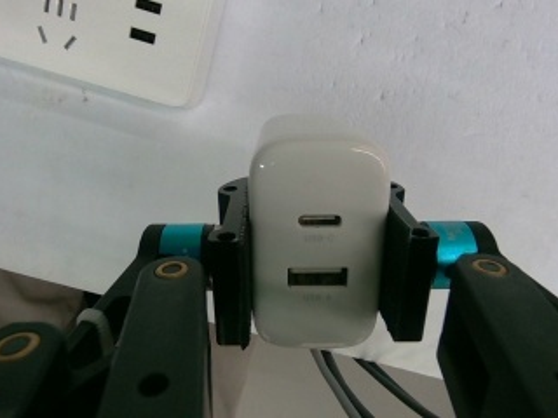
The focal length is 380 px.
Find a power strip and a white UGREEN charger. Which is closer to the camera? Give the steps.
Power strip: at (128, 46), depth ≈ 18.4 cm
White UGREEN charger: at (319, 180), depth ≈ 9.0 cm
Comparison: 9.0 < 18.4
Closer to the camera: white UGREEN charger
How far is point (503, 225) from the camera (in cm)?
23.6
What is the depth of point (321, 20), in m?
0.21
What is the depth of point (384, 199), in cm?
9.2
